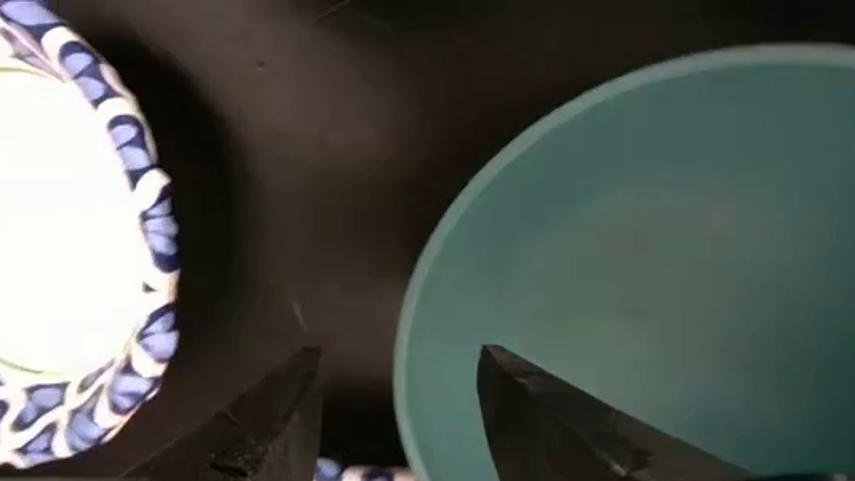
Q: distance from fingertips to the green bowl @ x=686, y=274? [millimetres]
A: That's about 108 mm.
